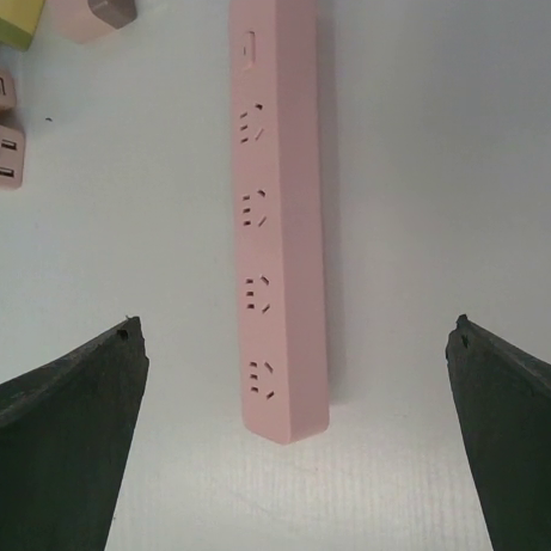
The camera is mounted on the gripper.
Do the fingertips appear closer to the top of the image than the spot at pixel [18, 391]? Yes.
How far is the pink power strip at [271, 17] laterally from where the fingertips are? Maybe 1.3 cm left.
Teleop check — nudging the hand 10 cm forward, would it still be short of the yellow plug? Yes
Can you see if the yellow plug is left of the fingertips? Yes
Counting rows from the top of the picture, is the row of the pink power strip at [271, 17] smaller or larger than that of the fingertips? The row number is smaller for the pink power strip at [271, 17].
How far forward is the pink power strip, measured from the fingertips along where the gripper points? Around 17.4 cm forward.
